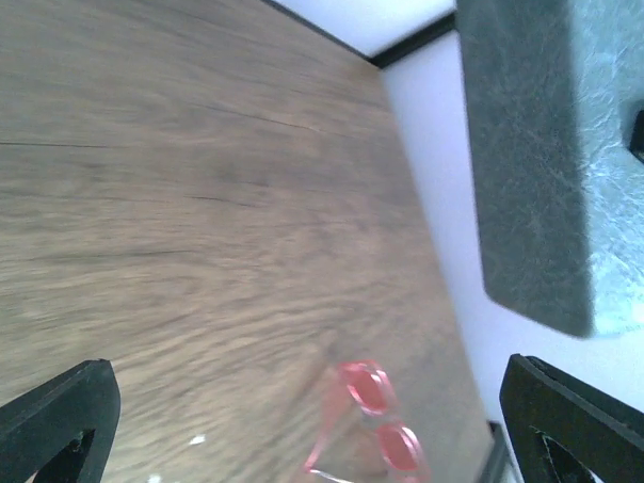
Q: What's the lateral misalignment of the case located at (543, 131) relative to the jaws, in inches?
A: 3.2 inches right
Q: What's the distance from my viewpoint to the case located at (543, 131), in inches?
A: About 5.6 inches
